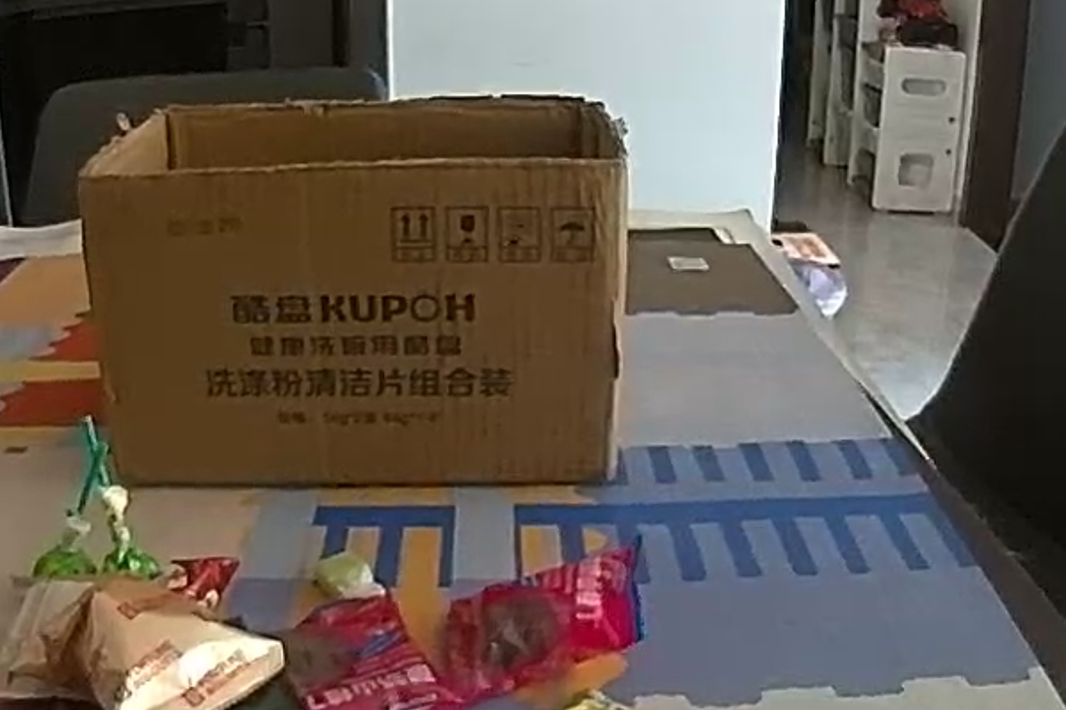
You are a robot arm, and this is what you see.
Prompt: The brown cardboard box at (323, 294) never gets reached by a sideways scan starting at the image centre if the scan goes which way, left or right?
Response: right

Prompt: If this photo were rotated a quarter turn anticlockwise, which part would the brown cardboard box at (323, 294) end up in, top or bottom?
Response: bottom

